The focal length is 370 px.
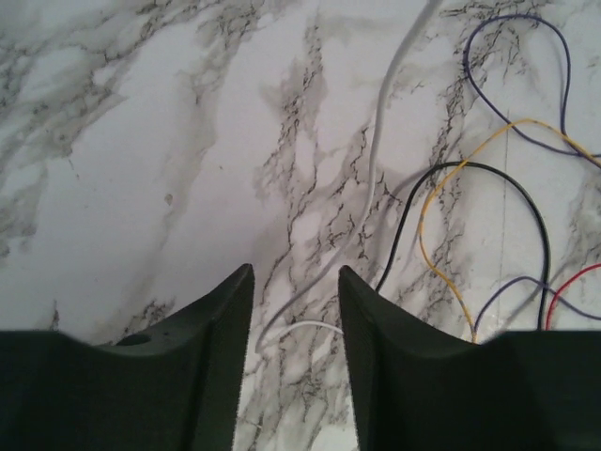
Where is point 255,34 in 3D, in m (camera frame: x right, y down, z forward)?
(-0.028, -0.121, 0.230)

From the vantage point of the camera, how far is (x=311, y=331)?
0.650ft

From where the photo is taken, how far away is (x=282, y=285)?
201mm

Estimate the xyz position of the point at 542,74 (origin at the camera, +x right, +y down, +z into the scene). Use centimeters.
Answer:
(16.8, -10.5, 25.2)

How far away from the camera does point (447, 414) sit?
4.7 cm

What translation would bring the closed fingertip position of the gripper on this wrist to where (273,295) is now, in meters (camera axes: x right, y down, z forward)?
(-0.008, 0.019, 0.050)

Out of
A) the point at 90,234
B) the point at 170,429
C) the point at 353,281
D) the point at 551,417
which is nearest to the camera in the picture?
the point at 551,417

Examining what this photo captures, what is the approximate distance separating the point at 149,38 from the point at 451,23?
0.654 ft

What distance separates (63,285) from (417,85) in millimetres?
237

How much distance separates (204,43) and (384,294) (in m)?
0.18

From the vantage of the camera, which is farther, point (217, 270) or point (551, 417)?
point (217, 270)

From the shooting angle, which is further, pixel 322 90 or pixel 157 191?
pixel 322 90

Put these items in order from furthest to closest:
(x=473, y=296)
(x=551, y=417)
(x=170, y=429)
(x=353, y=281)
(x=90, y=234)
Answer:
1. (x=473, y=296)
2. (x=90, y=234)
3. (x=353, y=281)
4. (x=170, y=429)
5. (x=551, y=417)

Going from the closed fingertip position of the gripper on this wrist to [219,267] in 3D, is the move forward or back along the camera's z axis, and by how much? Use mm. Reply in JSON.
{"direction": "forward", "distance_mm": 49}

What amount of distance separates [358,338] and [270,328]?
0.11m

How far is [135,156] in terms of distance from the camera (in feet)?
0.67

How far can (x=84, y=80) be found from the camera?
0.21 metres

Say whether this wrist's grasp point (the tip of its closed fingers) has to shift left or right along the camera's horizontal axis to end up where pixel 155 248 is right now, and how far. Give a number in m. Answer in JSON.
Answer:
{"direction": "left", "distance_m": 0.071}

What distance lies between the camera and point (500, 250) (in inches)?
8.73

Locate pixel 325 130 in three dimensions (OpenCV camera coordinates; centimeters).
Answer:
(1.5, -5.8, 22.3)

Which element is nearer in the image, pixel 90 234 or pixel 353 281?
pixel 353 281

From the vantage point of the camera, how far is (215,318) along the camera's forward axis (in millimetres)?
89

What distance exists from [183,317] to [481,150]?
215 millimetres

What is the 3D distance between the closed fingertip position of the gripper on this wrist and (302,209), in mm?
68

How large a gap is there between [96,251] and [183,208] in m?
0.05

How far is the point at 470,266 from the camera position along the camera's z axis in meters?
0.22

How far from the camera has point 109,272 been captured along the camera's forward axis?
0.627 feet
